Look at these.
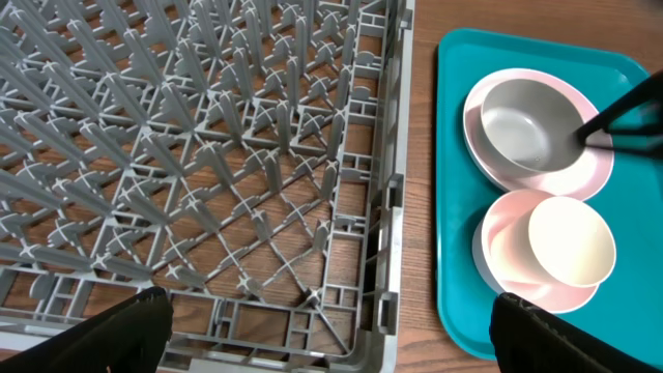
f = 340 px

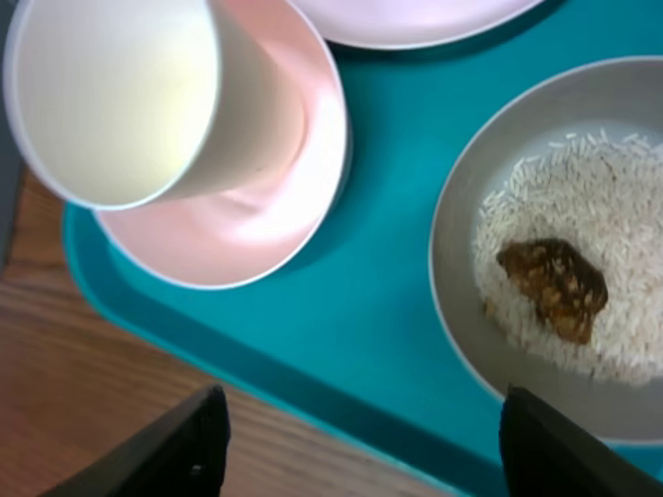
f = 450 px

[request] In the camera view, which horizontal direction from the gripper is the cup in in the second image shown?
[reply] left
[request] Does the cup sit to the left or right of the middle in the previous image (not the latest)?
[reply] right
